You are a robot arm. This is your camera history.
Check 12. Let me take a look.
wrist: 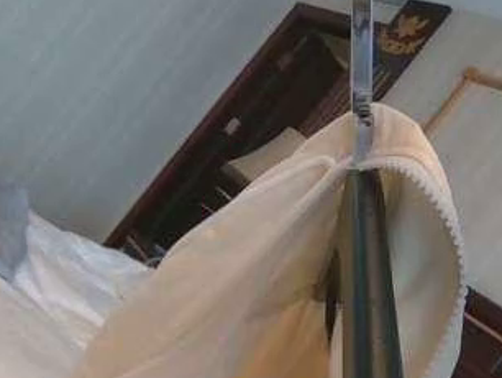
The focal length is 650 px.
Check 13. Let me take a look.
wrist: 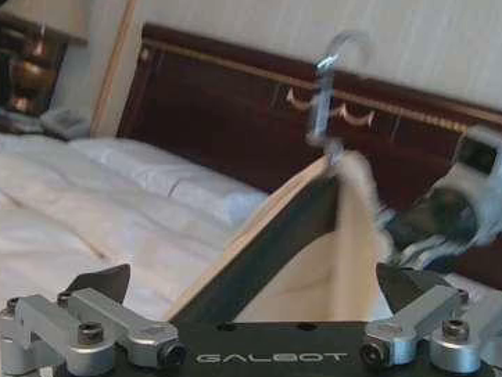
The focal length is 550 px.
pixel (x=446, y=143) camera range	1.76 meters.
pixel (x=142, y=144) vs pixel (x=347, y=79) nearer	Pixel (x=347, y=79).
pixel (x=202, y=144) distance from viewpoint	2.22 meters.
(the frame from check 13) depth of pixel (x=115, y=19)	2.54 meters.
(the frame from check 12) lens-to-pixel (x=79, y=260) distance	1.57 meters.
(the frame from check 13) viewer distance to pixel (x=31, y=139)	1.72 meters.
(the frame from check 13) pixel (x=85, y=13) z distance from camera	2.48 meters.
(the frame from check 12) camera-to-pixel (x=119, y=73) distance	3.58 meters.
